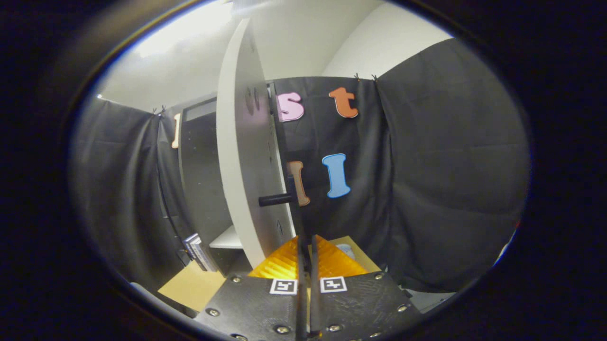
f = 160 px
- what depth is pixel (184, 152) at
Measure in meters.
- Approximately 0.426 m.
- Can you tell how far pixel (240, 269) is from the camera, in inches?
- Pixel (240, 269) sits about 21.1 in away.
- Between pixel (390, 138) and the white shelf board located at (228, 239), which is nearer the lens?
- The closer one is the white shelf board located at (228, 239).
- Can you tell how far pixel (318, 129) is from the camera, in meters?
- The camera is 0.914 m from pixel (318, 129).
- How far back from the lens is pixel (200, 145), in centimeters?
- 54.3 cm from the camera.
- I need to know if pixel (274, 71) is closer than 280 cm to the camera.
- yes
